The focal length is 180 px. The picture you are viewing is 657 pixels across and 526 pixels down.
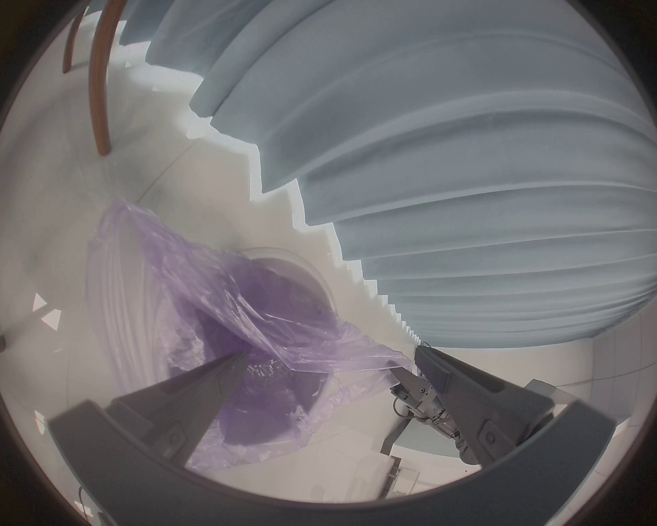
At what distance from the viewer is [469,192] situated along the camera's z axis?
0.947 ft

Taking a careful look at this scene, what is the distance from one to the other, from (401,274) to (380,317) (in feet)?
1.446

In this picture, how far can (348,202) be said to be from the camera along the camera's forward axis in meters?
0.437

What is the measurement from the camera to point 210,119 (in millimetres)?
267

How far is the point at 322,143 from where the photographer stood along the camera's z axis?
286mm

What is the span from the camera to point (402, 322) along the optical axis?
1.409 metres

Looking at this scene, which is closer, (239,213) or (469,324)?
(239,213)

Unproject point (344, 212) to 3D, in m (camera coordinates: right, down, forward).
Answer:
(0.042, -0.133, 0.452)

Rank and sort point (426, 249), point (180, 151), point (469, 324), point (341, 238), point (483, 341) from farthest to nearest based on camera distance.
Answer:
1. point (483, 341)
2. point (469, 324)
3. point (341, 238)
4. point (426, 249)
5. point (180, 151)

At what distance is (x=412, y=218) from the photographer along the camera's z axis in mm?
481

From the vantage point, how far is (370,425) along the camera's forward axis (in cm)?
89.5

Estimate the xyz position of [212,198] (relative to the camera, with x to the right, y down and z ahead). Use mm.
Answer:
(-251, -141, 330)

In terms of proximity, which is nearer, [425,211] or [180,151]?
[180,151]

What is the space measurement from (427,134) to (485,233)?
0.304 metres

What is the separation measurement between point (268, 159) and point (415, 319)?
53.88 inches

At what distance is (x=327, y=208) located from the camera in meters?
0.476

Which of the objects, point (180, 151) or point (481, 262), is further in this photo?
point (481, 262)

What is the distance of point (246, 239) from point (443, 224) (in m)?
0.521

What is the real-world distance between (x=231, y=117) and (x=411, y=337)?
6.999ft

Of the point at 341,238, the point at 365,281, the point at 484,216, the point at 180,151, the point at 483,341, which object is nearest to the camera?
the point at 180,151

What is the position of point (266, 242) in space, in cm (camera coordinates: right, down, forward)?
(-16.1, -5.5, 44.2)

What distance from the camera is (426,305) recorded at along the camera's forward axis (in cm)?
95.2

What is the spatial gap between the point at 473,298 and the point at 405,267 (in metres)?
0.482
